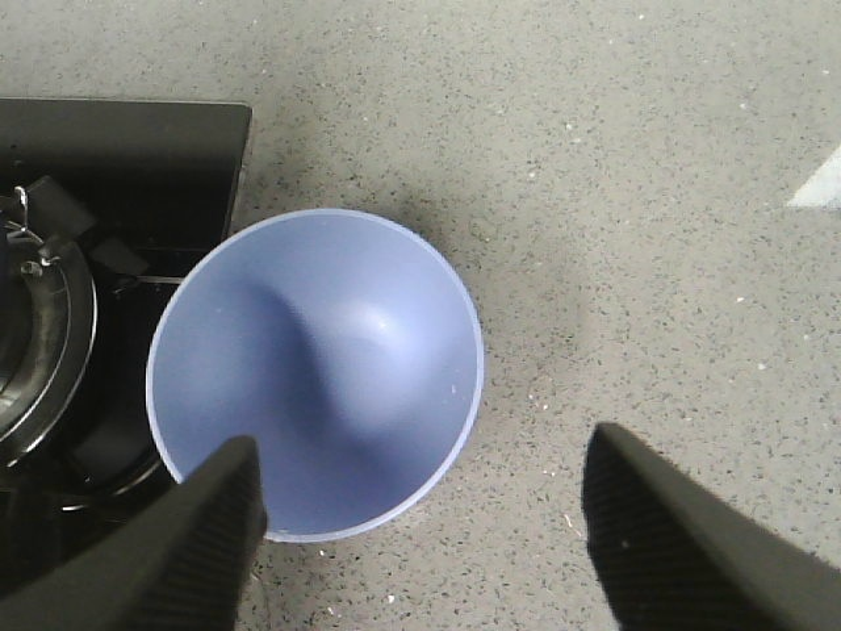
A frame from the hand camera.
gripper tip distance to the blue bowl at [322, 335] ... 23.9 centimetres.
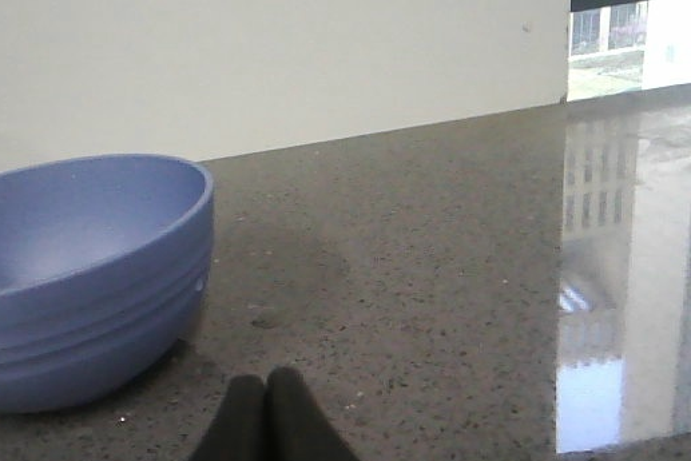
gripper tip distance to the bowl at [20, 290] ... 11.4 centimetres.
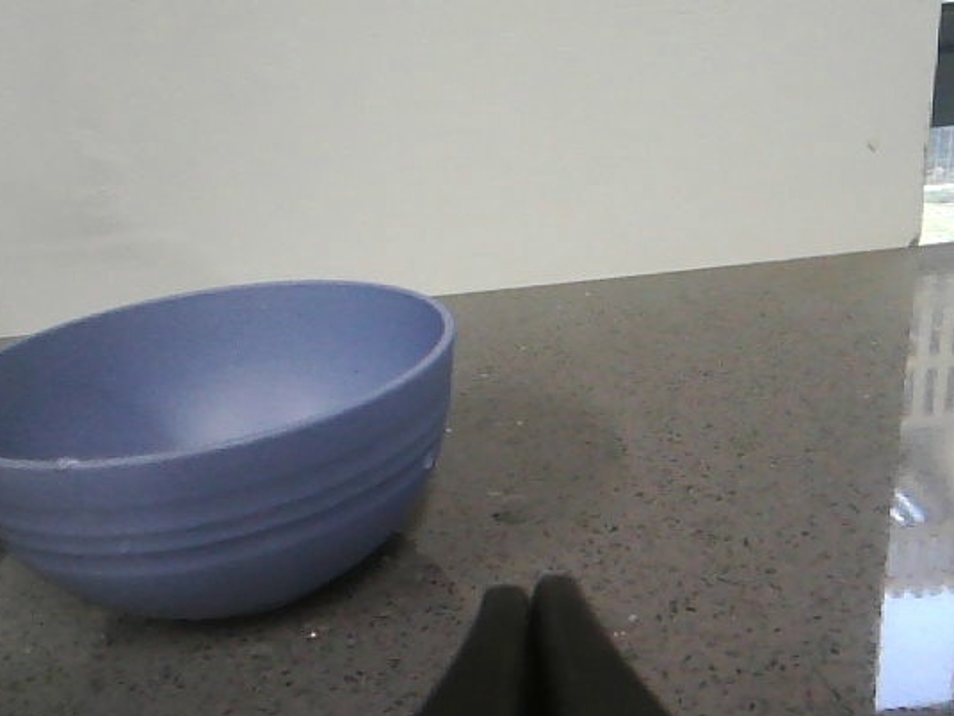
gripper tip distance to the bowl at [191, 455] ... 11.4 centimetres.
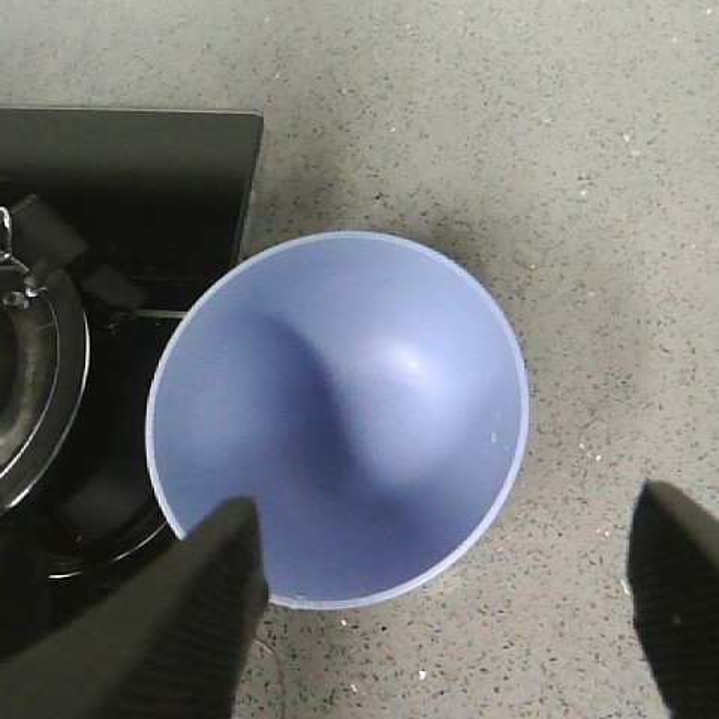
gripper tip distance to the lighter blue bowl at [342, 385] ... 23.7 centimetres.
